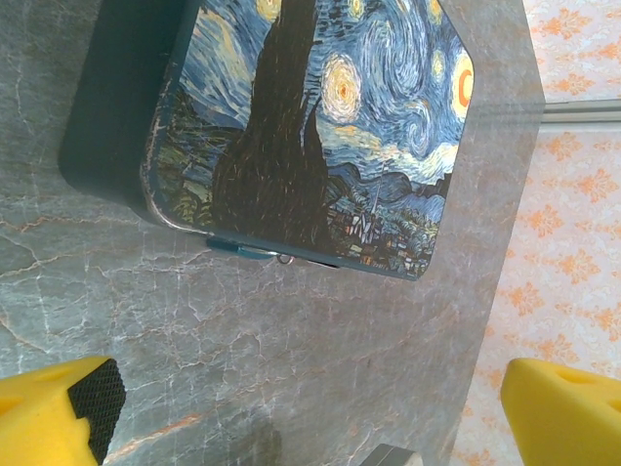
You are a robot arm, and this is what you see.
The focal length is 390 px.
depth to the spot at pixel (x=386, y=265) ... 18.2 cm
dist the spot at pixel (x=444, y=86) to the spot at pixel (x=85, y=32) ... 16.1 cm
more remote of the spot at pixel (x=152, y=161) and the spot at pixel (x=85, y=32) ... the spot at pixel (x=85, y=32)
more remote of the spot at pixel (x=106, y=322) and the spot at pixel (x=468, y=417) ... the spot at pixel (x=468, y=417)
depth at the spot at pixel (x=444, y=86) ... 19.5 cm
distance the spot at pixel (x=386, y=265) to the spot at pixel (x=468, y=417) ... 58.4 cm
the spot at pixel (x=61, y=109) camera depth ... 13.6 cm
